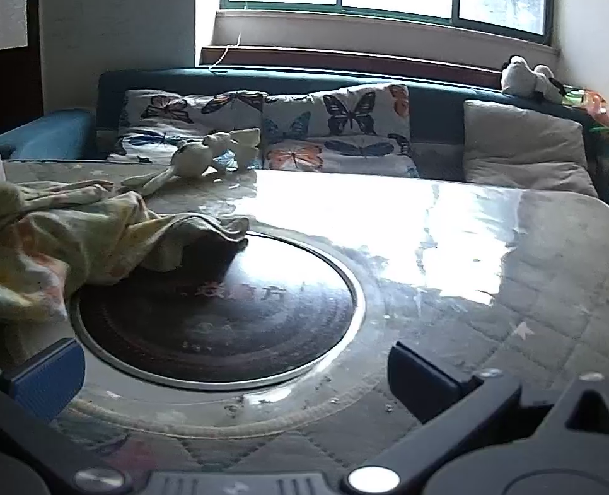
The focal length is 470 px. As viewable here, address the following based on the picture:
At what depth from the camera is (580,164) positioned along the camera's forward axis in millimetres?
1748

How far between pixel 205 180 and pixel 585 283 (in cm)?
49.0

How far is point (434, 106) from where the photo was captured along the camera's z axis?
72.26 inches

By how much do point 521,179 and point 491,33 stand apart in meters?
1.315

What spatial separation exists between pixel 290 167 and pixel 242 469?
1.464 metres

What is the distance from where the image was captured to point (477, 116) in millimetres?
1796

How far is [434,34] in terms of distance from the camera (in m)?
2.382

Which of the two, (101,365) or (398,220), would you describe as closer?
(101,365)

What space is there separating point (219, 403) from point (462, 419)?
20.5cm

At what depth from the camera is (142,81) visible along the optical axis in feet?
5.913

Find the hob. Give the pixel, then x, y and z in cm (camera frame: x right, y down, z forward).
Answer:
(217, 309), at (-6.5, 4.8, 34.8)

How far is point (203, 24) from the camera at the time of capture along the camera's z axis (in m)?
2.023

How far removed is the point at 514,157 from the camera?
177.4 centimetres

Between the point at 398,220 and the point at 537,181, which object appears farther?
the point at 537,181

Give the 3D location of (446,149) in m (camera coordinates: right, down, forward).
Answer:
(0.602, -0.400, 1.875)

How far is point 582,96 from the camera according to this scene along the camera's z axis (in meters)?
1.954

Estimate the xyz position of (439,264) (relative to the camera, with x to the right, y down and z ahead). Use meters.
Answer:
(0.131, 0.017, 0.439)

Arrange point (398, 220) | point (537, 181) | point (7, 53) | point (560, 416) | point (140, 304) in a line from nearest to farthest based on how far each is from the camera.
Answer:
point (560, 416) < point (140, 304) < point (398, 220) < point (537, 181) < point (7, 53)
